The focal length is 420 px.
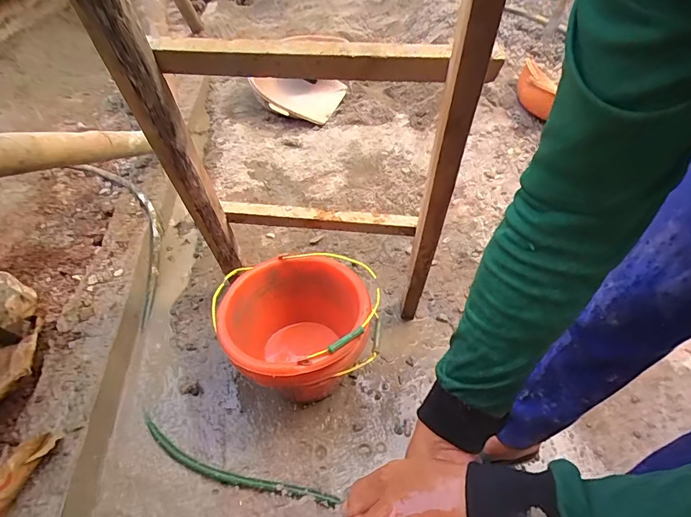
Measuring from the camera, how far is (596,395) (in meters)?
0.697

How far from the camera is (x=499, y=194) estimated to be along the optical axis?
4.848 ft

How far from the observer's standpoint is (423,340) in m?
1.114

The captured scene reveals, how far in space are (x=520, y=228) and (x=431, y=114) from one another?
1.473 m

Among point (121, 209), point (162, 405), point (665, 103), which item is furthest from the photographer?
point (121, 209)

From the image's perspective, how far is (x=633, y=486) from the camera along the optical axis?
23.3 cm

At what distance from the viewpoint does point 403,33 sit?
8.118 feet

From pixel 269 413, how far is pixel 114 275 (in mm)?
547

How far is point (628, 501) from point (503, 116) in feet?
5.419

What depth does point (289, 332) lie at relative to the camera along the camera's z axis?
39.97 inches

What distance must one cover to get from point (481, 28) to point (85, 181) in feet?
4.394

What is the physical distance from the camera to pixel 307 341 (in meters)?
1.029

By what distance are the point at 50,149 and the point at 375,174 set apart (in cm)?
100.0

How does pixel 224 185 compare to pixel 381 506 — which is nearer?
pixel 381 506

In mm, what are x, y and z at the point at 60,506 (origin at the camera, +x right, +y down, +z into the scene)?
(-490, 427, 727)

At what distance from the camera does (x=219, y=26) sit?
2503 mm

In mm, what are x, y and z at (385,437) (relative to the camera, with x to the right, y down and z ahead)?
(88, 396, 934)

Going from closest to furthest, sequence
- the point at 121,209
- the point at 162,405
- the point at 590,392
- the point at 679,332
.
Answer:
the point at 679,332
the point at 590,392
the point at 162,405
the point at 121,209

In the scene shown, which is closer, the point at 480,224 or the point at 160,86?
the point at 160,86

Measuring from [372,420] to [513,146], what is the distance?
3.774ft

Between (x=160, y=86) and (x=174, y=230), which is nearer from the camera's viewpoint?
(x=160, y=86)

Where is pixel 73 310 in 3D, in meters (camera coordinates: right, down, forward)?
(-0.651, 0.123, 1.011)

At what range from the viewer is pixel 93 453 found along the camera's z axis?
2.794 ft
